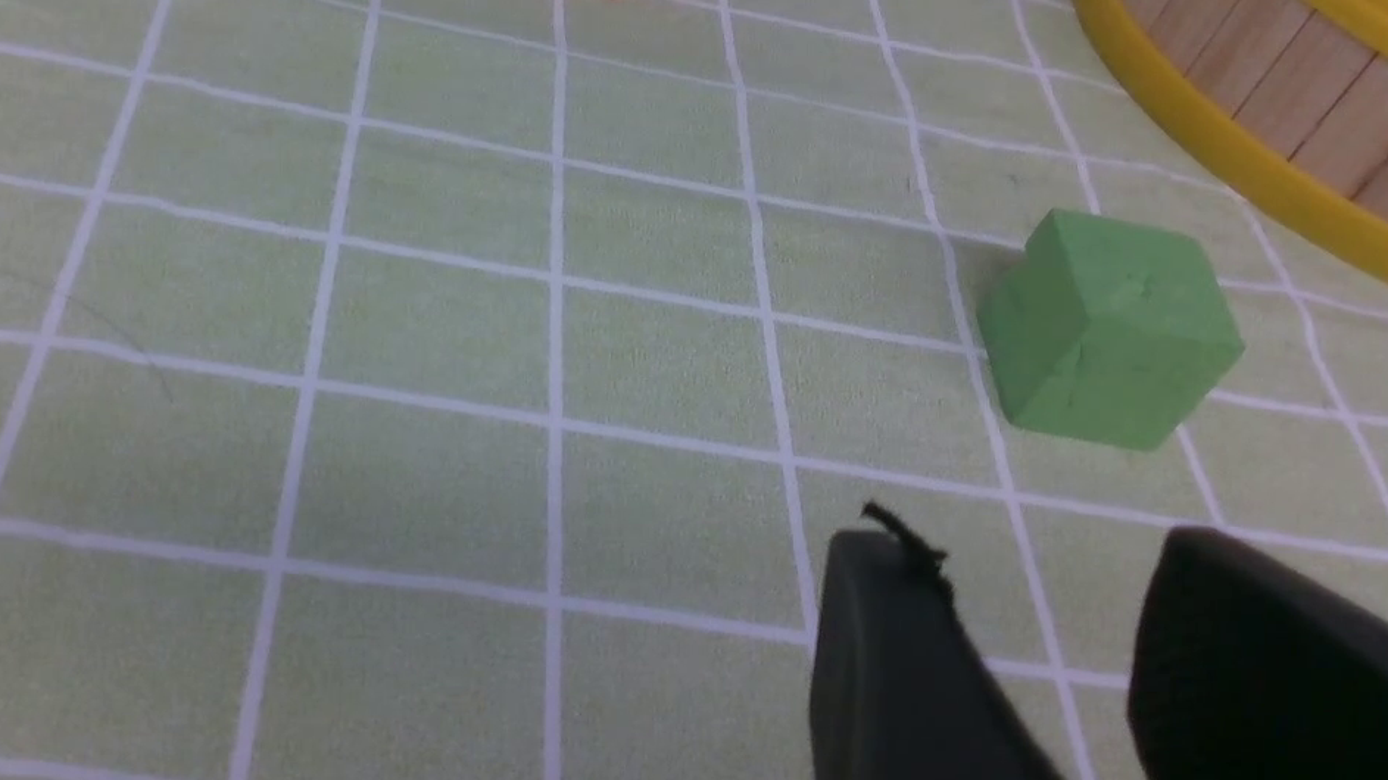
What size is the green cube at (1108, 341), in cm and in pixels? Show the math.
True span ≈ 4.7 cm
Edge pixels: (1089, 440), (1131, 222)
Apparent span = √((1131 - 1089)² + (440 - 222)²) = 222 px
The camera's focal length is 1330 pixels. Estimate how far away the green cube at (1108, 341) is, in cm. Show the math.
Distance from the camera = focal length · true span / apparent span = 1330 · 4.7 / 222 = 28.2 cm
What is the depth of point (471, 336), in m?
0.268
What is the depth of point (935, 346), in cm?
29.7
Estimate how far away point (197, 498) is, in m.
0.229
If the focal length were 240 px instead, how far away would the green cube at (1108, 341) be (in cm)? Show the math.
Distance from the camera = focal length · true span / apparent span = 240 · 4.7 / 222 = 5.1 cm
